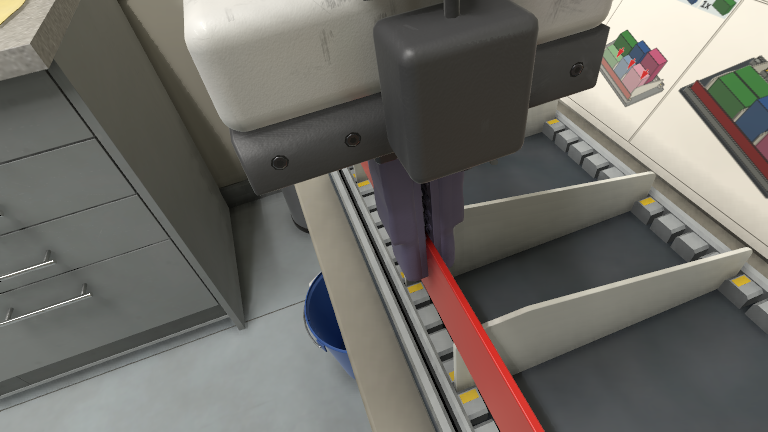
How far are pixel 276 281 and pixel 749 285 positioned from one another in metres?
1.297

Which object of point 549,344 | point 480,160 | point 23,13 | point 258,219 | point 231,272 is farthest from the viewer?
point 258,219

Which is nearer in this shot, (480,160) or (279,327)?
(480,160)

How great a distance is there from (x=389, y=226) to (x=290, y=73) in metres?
0.081

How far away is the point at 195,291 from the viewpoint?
1.126 m

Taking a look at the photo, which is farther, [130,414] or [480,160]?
[130,414]

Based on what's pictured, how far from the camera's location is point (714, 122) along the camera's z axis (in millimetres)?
337

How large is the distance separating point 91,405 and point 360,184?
126.8cm

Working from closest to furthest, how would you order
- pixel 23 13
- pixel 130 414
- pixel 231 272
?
pixel 23 13 → pixel 130 414 → pixel 231 272

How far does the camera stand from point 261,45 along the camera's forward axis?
3.65 inches

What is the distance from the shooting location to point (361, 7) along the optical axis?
3.73 inches

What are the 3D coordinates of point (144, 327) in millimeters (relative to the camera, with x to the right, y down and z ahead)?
(-646, 301, 1151)

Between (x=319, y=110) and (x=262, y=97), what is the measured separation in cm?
1.6

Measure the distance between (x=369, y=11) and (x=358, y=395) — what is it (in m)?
1.154

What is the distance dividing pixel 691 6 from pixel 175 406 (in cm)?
134.5

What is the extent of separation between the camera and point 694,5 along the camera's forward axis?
13.98 inches

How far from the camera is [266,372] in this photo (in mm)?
1199

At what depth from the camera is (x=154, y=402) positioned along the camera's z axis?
1.177 m

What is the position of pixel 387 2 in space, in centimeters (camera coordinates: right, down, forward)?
(0.1, -4.8, 9.6)

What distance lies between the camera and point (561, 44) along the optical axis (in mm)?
120

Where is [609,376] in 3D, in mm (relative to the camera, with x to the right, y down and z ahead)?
(135, 96, 255)

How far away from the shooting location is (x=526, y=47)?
0.091 meters

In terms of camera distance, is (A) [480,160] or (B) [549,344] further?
(B) [549,344]
